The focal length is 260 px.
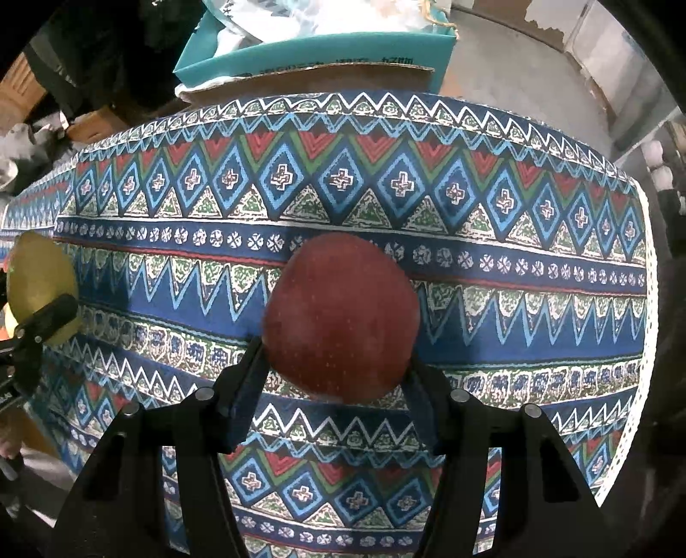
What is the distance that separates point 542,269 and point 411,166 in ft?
0.36

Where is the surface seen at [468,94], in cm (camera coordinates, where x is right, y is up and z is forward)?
(40.5, 54.0, 56.5)

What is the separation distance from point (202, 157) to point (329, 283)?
145 millimetres

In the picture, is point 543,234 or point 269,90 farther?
point 269,90

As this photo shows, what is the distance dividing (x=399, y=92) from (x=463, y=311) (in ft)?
0.48

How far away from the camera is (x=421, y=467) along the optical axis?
0.13m

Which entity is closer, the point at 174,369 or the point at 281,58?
the point at 174,369

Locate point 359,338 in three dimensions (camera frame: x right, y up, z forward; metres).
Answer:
(0.009, -0.019, 0.082)

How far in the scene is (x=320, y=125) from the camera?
0.472ft

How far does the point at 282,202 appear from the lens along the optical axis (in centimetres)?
15.6

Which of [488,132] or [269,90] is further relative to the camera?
[269,90]

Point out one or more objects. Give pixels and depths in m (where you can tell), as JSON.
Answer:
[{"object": "pear", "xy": [40, 283]}, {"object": "dark red apple", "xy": [341, 317], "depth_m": 0.083}]

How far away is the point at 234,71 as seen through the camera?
233 millimetres

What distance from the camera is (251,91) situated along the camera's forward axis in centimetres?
27.4

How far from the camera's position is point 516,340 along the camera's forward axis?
134 millimetres

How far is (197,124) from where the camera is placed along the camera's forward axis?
153 millimetres

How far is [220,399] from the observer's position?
71 mm

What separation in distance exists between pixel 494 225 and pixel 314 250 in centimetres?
11.9
